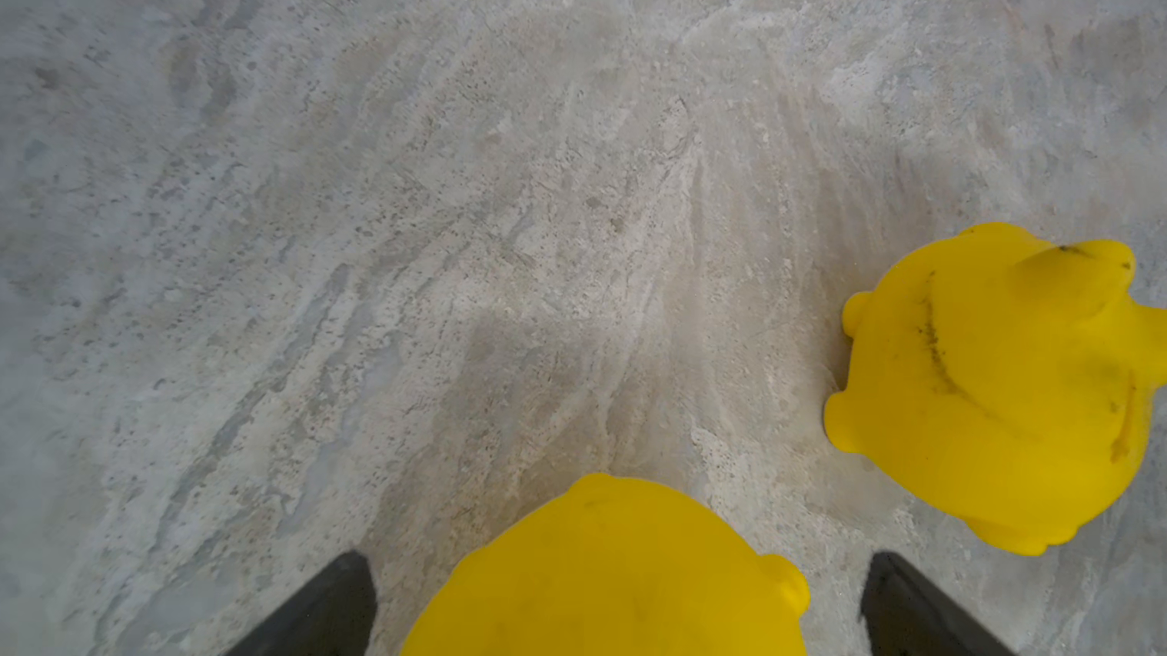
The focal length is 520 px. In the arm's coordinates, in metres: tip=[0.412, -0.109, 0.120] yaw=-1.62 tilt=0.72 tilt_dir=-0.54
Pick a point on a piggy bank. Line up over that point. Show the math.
Piggy bank: pixel (1009, 365)
Going straight down, the gripper lands at: (513, 467)
Offset right in the picture ≈ 0.154 m
Offset up in the picture ≈ 0.035 m
Picture right, in the arm's axes = (cos(yaw), sin(yaw)) = (cos(-1.62), sin(-1.62)) = (-0.049, -0.999)
Picture up, in the arm's axes = (-sin(yaw), cos(yaw)) = (0.999, -0.049)
Move = offset right × picture right + offset up × picture up = 0.154 × (-0.049, -0.999) + 0.035 × (0.999, -0.049) = (0.027, -0.156) m
Target = tip + move = (0.412, -0.109) + (0.027, -0.156) = (0.439, -0.265) m
Distance to move = √(0.027² + (-0.156)²) = 0.158 m
Lined up before moving (within 0.02 m)? 0.158 ≥ 0.02, so no
